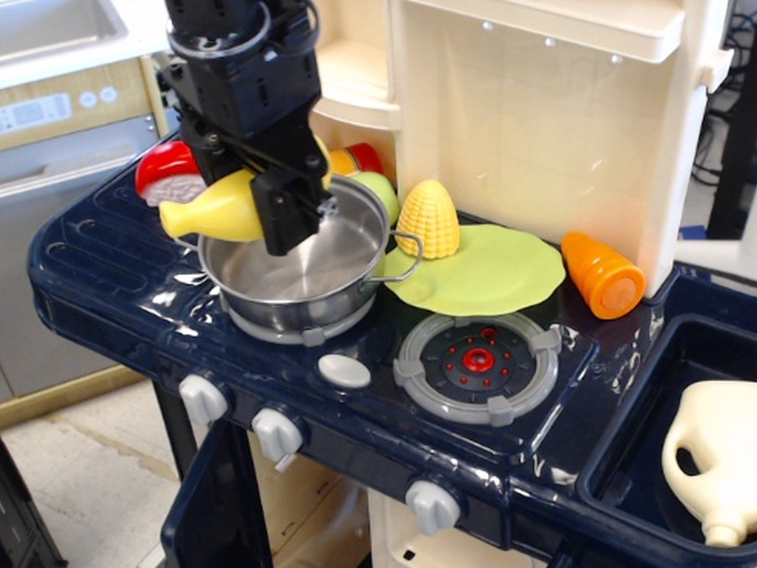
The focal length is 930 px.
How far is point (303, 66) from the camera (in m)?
0.395
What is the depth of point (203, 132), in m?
0.423
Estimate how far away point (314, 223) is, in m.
0.445
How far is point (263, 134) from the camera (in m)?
0.399
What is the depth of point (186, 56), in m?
0.359
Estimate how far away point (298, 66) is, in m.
0.393
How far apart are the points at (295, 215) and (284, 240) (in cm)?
1.4
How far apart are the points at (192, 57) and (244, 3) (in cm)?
2.9
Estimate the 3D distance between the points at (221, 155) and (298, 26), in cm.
8.1
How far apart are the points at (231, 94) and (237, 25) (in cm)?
3.0
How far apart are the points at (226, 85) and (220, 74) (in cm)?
0.5
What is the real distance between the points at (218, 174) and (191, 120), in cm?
2.7
